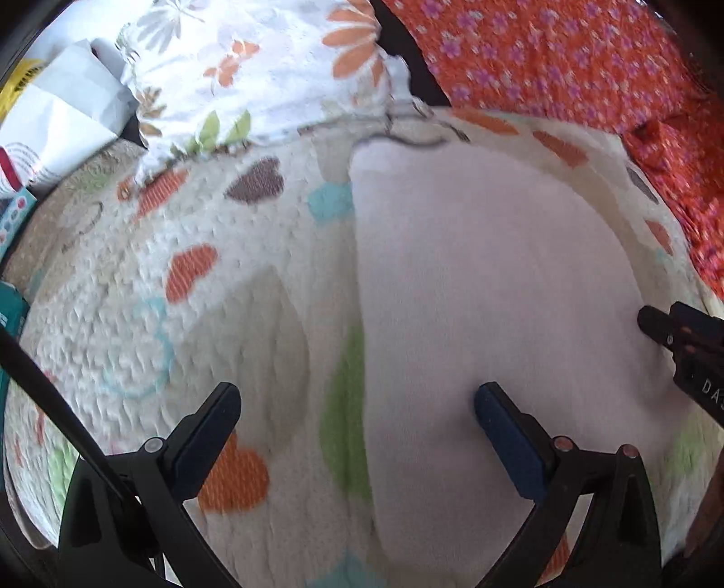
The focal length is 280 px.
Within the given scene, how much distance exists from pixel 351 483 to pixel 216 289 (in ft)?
0.55

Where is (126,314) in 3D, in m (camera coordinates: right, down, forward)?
(-0.218, 0.012, 0.193)

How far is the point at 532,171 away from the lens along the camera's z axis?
195 millimetres

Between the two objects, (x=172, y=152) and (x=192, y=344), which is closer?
(x=192, y=344)

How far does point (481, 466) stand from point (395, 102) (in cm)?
38.9

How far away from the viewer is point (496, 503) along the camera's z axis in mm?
87

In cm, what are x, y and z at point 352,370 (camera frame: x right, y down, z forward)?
(-0.4, 3.8, 15.0)

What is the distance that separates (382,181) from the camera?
0.620ft

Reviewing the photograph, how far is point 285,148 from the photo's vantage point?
285 mm

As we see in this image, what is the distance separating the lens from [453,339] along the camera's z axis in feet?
0.41

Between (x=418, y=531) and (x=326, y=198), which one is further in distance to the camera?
(x=326, y=198)

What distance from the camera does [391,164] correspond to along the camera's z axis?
19.9 cm

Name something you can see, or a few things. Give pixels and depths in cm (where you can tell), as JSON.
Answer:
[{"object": "patterned quilt", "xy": [190, 253], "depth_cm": 22.3}, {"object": "pale pink garment", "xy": [489, 290]}]

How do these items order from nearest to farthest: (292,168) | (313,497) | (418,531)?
(418,531), (313,497), (292,168)

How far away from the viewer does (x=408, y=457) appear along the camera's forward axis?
0.10m

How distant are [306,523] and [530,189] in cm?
27.1

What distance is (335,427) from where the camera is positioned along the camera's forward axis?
13.4cm

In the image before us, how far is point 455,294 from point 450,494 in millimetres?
97
